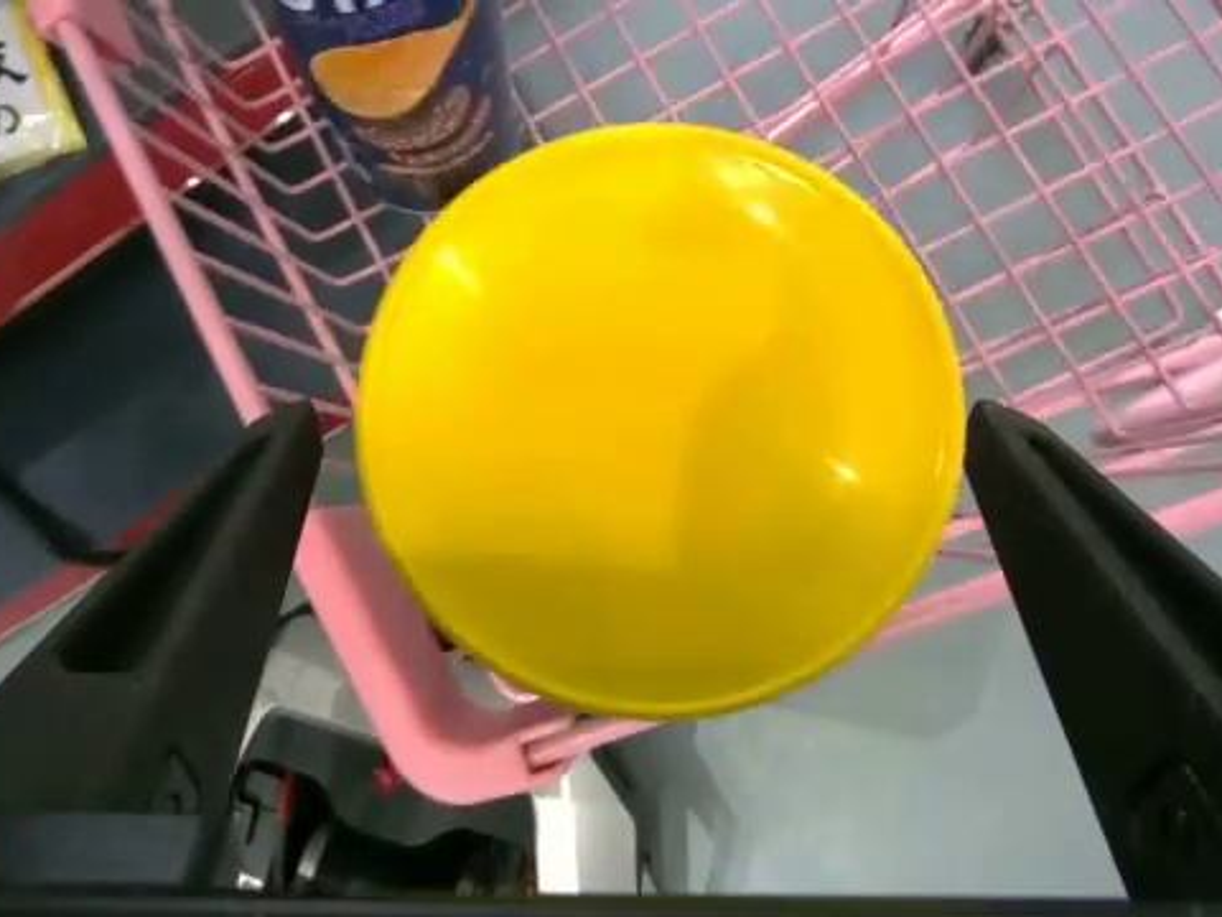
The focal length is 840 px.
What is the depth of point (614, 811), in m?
0.752
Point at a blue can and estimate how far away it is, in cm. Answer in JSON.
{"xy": [385, 64], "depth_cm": 23.9}
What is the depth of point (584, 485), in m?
0.104
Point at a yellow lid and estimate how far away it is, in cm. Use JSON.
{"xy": [653, 306], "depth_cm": 10.7}
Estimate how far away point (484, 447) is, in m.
0.106
